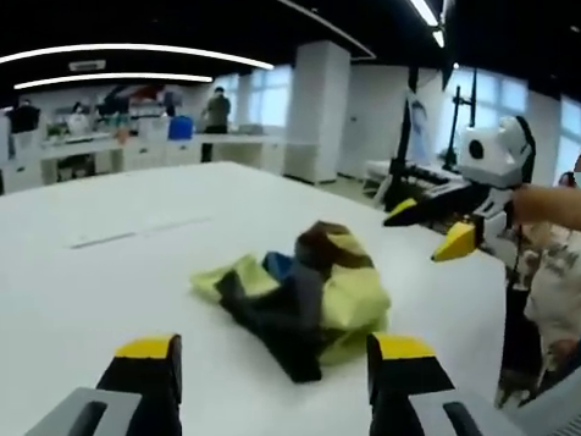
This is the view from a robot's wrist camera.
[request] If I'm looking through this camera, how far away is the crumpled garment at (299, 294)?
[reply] approximately 0.22 m
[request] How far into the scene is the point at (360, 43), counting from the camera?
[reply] approximately 3.52 m
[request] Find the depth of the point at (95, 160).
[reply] approximately 3.34 m
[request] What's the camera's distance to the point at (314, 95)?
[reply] approximately 4.08 m
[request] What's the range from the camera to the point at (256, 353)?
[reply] approximately 0.22 m
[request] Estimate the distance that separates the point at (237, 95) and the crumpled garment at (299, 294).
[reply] approximately 6.32 m
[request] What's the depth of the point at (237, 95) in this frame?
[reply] approximately 5.64 m
